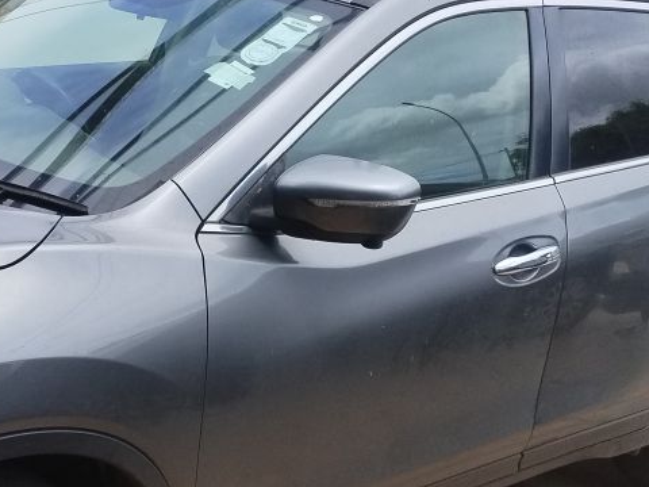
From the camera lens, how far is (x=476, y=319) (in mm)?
2953

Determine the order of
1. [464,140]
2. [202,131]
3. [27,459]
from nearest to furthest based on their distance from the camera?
[27,459], [202,131], [464,140]

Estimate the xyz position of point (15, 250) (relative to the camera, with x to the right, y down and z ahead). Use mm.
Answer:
(-565, 14, 2150)

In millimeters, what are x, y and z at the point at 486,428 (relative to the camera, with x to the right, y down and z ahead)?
(411, 474, 3144)

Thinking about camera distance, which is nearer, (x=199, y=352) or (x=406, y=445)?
(x=199, y=352)

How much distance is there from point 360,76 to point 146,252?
0.75 meters

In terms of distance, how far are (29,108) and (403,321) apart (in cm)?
100

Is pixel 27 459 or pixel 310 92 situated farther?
pixel 310 92

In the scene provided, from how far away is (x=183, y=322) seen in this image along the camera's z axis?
91.6 inches

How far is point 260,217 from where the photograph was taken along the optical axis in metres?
2.51

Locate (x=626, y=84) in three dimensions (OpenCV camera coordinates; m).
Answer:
(0.85, -0.45, 3.50)

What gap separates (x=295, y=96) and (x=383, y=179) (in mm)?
316

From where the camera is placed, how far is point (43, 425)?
2100 mm

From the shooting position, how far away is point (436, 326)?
285 cm

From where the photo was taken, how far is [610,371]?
136 inches

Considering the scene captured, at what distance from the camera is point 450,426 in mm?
3033

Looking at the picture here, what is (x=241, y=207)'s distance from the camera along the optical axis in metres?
2.50

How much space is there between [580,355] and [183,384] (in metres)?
1.38

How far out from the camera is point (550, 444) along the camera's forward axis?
3428 millimetres

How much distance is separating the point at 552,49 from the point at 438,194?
0.64 meters

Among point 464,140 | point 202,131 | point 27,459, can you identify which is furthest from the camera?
point 464,140

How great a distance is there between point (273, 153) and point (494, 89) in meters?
0.82
